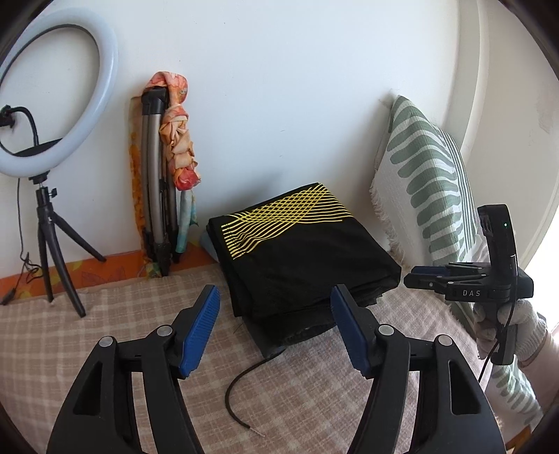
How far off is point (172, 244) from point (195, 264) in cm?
6.4

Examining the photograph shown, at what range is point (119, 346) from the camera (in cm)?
6.1

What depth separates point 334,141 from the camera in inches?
18.14

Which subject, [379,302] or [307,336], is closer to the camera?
[307,336]

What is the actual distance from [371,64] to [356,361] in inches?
22.76

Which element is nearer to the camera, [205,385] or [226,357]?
[205,385]

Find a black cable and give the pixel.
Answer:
(227, 393)

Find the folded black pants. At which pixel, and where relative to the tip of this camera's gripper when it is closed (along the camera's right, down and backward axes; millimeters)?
[300,251], offset (36, -6, -160)

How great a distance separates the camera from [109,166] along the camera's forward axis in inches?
10.11

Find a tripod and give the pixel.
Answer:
(49,233)

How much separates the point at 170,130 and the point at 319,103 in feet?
1.003

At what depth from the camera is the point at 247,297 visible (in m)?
0.231

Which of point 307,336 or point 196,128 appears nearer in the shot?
point 307,336

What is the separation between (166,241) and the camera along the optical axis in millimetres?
307

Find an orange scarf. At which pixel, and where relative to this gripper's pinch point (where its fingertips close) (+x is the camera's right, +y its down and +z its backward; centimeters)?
[175, 140], offset (-13.2, -15.6, -11.3)

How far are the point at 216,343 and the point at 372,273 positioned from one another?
0.237 m

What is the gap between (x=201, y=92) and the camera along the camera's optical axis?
272mm

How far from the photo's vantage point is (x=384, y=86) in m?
0.418

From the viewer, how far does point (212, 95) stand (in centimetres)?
28.4

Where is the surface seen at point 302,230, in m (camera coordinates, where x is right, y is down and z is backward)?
(0.044, -0.001, -0.330)

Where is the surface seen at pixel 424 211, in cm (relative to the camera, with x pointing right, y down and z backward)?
(38.8, -5.2, -45.4)
